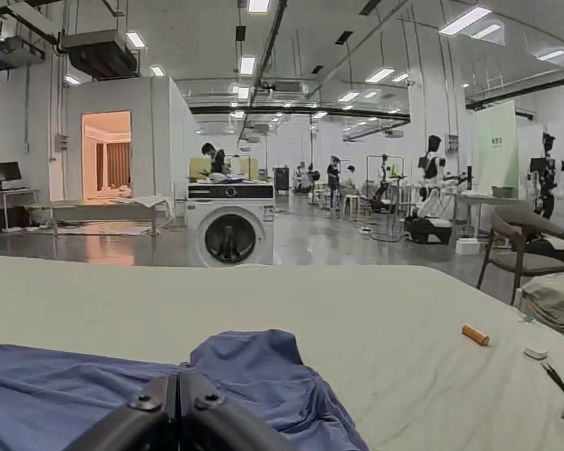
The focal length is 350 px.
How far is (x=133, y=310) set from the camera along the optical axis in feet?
2.527

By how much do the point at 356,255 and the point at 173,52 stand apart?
7.287 m

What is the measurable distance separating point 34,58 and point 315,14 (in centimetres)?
699.0

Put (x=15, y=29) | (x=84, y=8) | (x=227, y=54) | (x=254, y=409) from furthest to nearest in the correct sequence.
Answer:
(x=227, y=54)
(x=84, y=8)
(x=15, y=29)
(x=254, y=409)

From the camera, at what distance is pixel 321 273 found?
47.31 inches

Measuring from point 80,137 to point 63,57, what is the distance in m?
1.890

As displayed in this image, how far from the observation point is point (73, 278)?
3.158 feet

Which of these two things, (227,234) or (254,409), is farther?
(227,234)

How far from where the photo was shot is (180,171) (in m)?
7.646

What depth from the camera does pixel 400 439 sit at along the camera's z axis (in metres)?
0.400

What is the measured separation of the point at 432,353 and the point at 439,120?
750.6cm

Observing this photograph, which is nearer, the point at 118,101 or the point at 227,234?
the point at 227,234

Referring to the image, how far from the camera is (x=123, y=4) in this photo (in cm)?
676.1

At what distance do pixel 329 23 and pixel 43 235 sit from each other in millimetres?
8770

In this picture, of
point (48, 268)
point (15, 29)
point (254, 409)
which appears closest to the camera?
point (254, 409)

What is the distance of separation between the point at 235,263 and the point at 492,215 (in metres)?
5.221

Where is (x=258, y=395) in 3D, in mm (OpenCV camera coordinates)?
(-24, 249, 478)

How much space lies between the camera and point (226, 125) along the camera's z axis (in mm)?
8409

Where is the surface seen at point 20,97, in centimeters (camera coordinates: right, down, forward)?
(-519.4, -275.0, 543.1)

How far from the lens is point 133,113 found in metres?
6.716

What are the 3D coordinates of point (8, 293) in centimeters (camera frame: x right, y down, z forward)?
(-75.0, 19.8, 75.1)

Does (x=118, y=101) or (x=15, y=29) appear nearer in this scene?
(x=15, y=29)

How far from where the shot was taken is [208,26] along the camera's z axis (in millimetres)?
8290
